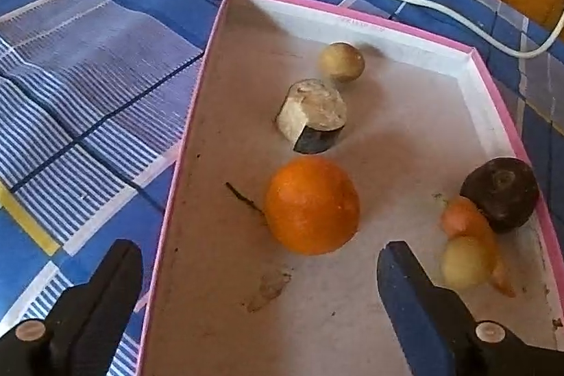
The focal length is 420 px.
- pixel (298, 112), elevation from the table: 2.2cm
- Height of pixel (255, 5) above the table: 2.0cm
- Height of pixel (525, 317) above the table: 0.0cm
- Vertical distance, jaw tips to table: 4.2cm
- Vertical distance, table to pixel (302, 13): 2.0cm
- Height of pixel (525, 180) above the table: 3.0cm
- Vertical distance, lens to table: 16.0cm
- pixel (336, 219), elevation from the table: 3.2cm
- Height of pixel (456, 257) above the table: 1.7cm
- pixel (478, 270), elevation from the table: 1.7cm
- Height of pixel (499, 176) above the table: 2.6cm
